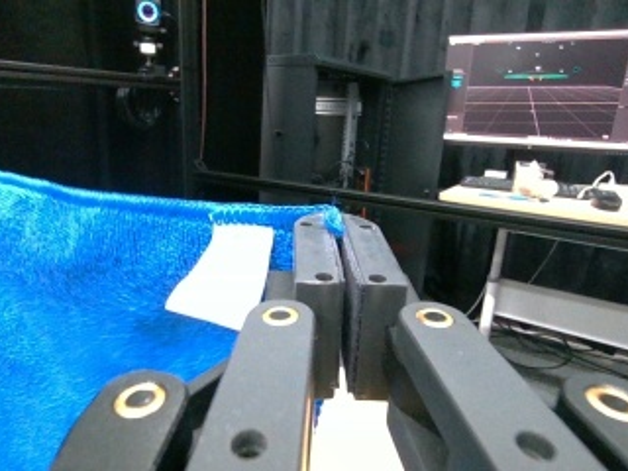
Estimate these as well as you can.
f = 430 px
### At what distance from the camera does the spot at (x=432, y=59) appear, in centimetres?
198 centimetres

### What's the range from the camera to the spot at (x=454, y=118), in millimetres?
1518 millimetres

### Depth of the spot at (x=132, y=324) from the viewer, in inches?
6 inches

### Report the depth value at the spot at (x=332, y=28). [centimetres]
215 centimetres

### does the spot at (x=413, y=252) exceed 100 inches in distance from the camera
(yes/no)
No

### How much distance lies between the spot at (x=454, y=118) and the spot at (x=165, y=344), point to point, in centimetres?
154 centimetres

